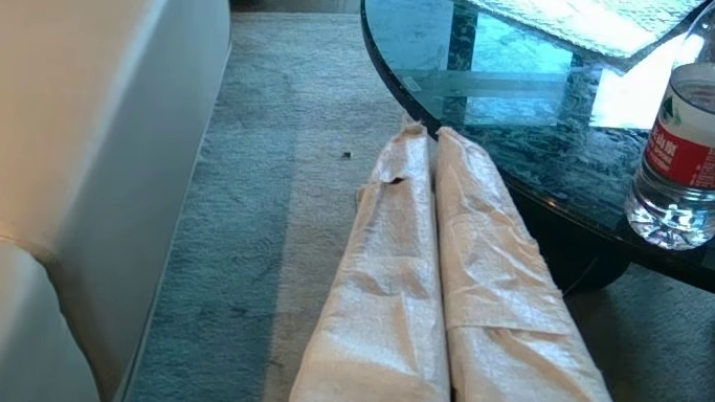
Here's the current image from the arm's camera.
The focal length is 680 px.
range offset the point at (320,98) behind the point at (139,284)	69.6 centimeters.
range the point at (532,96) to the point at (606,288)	50.8 centimeters.
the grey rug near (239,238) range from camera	110.7 centimeters.
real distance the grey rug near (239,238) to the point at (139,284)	39.0 centimeters.
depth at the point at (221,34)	115.3 centimeters.
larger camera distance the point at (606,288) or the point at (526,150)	The point at (606,288).
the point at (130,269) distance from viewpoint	68.8 centimeters.
